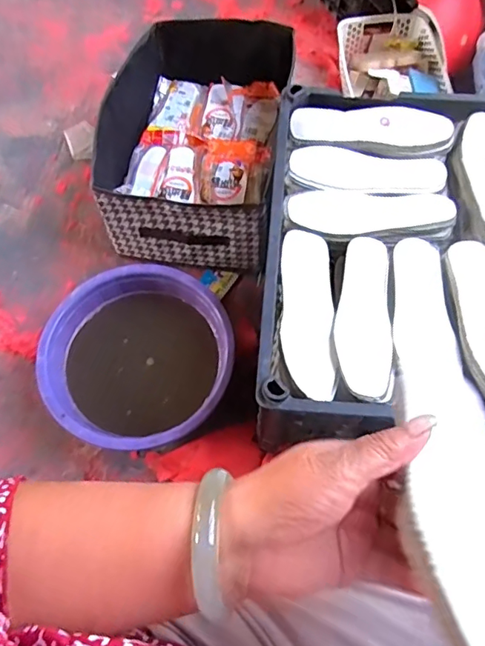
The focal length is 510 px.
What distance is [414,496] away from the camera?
24.9cm

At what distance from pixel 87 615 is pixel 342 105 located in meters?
0.73

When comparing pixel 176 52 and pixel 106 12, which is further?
pixel 106 12

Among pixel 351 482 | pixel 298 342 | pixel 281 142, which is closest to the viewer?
pixel 351 482

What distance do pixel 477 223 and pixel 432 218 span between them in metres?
0.06

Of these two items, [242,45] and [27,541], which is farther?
[242,45]

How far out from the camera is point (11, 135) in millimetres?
1118

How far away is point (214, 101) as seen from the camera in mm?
1063

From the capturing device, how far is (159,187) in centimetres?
94.9

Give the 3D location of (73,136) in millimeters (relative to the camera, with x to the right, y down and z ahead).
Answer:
(-362, -399, 1099)

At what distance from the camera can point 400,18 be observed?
113.0 cm

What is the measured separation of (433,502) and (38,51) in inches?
53.04

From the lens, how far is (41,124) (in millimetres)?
1126

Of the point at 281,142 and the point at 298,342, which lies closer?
the point at 298,342

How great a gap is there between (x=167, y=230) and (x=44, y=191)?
1.165ft

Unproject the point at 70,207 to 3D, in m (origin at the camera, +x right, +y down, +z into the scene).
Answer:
(-0.347, -0.233, 1.039)

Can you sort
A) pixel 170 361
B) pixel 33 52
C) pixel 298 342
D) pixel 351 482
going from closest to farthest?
pixel 351 482, pixel 298 342, pixel 170 361, pixel 33 52

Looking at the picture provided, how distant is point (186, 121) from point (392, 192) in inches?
19.81

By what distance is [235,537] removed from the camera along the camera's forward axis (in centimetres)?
25.7

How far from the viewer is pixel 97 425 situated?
782 mm

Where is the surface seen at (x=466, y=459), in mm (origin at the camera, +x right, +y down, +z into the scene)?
(126, 77, 289)

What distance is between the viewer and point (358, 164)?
746mm

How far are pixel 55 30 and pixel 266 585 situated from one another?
1381 mm
